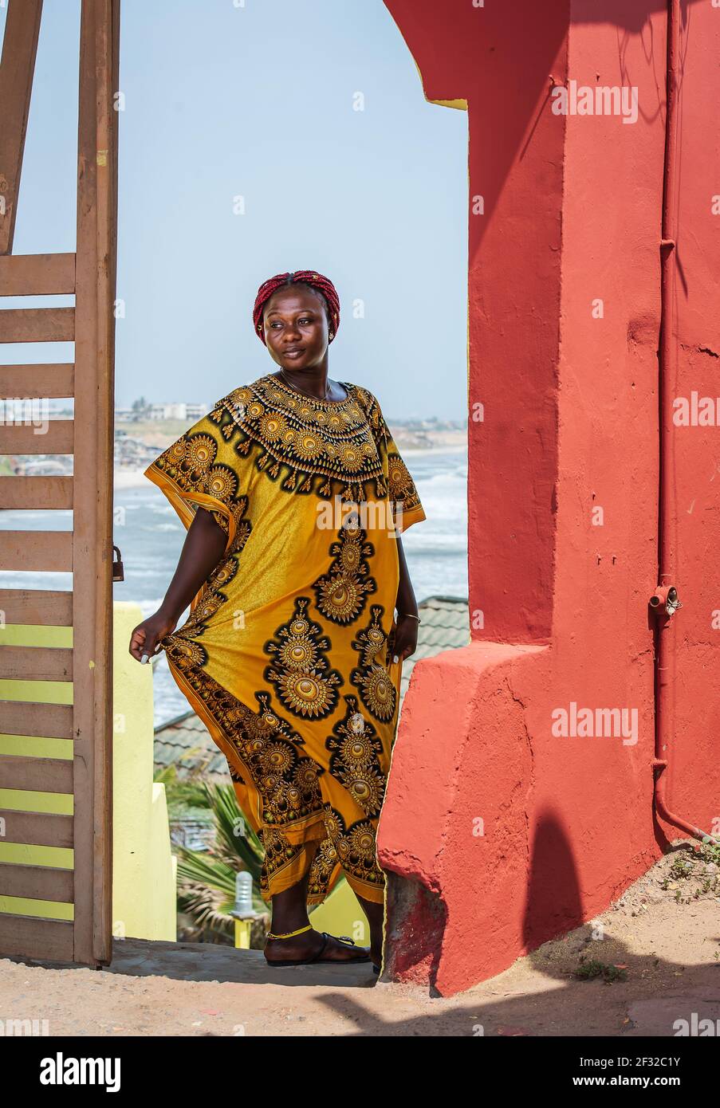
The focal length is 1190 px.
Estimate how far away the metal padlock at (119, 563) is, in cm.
412.5
